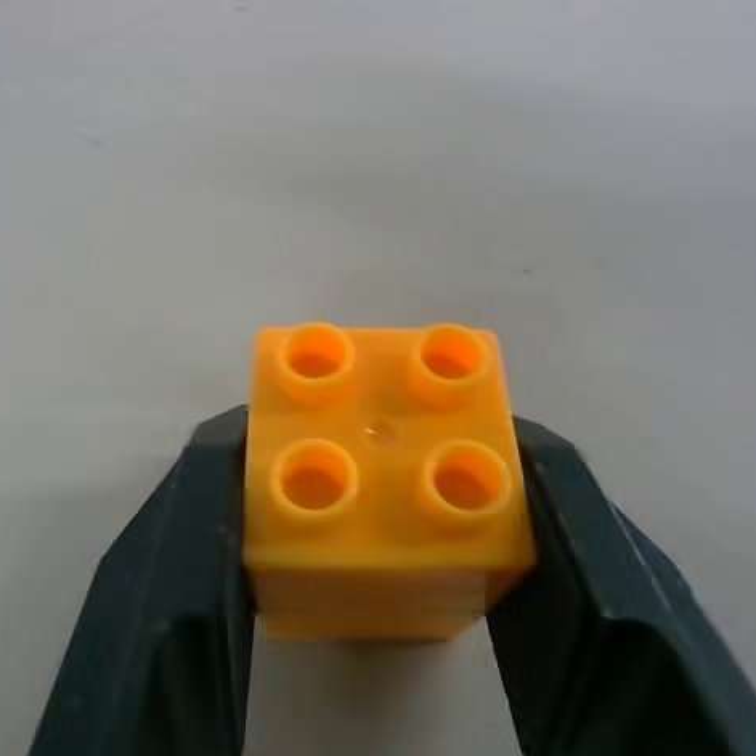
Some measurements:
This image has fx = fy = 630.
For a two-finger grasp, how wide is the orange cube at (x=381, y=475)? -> 3 cm
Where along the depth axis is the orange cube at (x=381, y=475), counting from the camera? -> 7 cm
